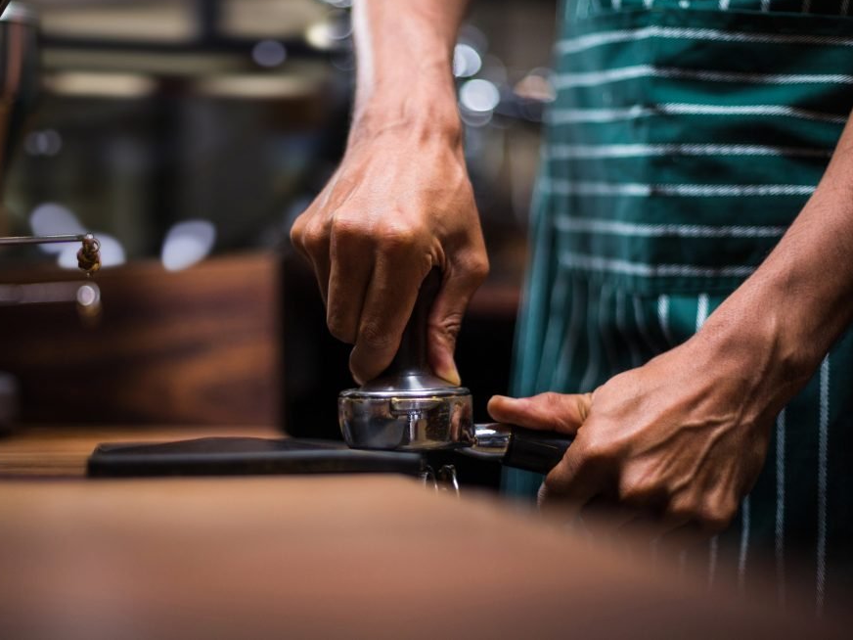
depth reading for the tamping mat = 80 centimeters.
